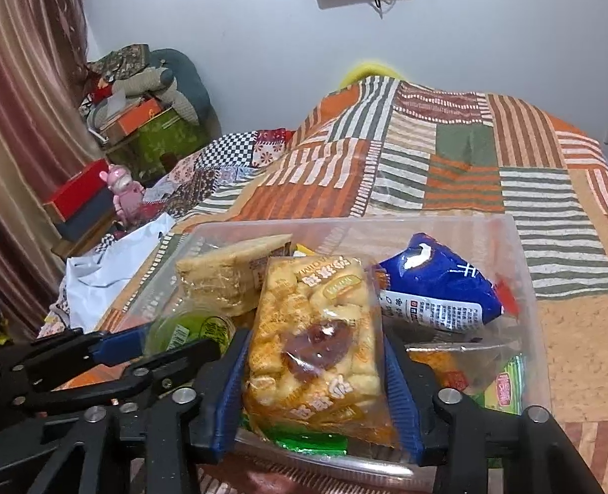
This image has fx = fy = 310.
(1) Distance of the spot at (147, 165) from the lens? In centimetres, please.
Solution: 138.2
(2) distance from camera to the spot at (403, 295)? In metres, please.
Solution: 0.157
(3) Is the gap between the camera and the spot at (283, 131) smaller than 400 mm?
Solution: no
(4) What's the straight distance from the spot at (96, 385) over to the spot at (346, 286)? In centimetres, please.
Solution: 11.1
